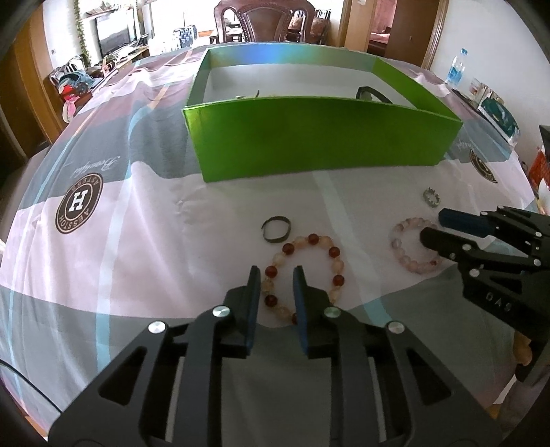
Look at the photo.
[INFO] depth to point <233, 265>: 133 mm
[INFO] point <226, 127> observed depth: 128 mm
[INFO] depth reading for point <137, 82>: 331 mm
